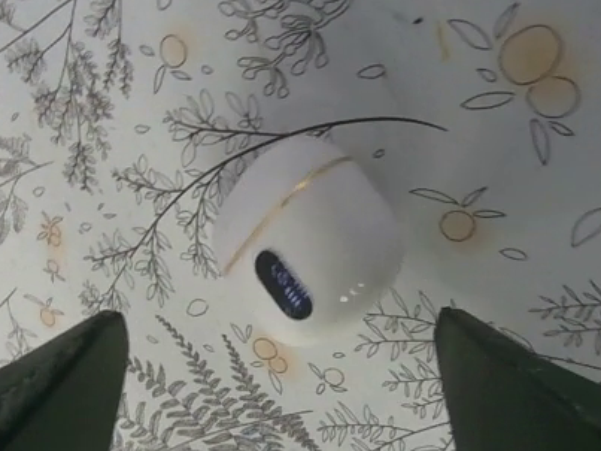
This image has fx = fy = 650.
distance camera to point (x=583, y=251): 0.14 m.
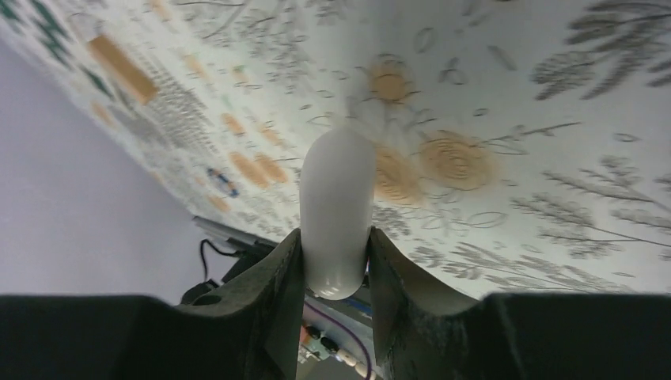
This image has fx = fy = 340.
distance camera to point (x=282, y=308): 0.07 m.
